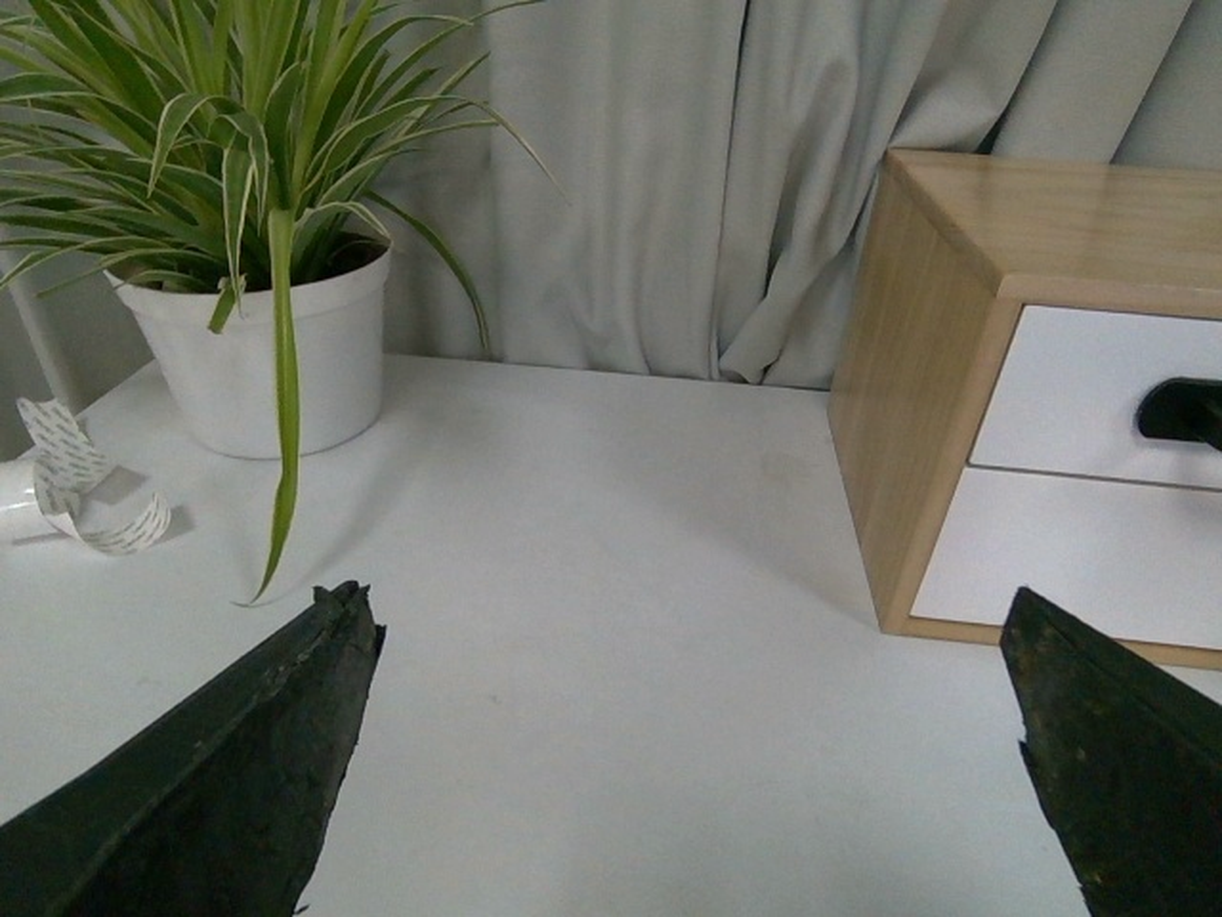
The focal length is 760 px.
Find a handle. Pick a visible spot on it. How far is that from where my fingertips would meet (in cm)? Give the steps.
Where the fingertips would meet: at (687, 607), depth ≈ 10.2 cm
Handle: at (1184, 411), depth ≈ 31.8 cm
Ahead = object depth - fingertip depth = 31.8 - 10.2 = 21.6 cm
Right of the fingertips ≈ 23.2 cm
Down from the fingertips ≈ -4.3 cm
Straight-line distance = √(ahead² + right² + down²) = √(21.6² + 23.2² + (-4.3)²) = 32.0 cm
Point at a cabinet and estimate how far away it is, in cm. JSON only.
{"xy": [936, 363], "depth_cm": 36.9}
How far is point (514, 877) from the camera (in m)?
0.298
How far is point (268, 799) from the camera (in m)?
0.075
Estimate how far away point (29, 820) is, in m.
0.060
